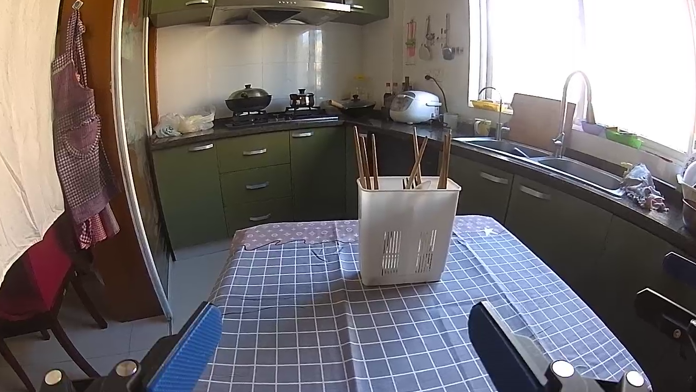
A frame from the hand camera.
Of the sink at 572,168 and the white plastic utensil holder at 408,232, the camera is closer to the white plastic utensil holder.
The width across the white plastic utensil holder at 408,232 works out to 13.8 centimeters.
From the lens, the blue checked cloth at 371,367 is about 31.8 centimeters away.
